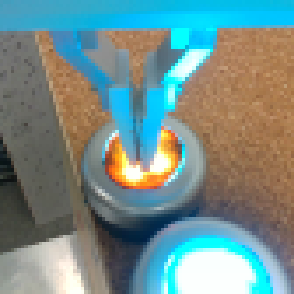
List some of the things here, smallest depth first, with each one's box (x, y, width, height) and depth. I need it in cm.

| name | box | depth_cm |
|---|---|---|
| round glowing white light | [175, 248, 81, 46] | 14.8 |
| round gray metal container | [80, 116, 126, 118] | 17.8 |

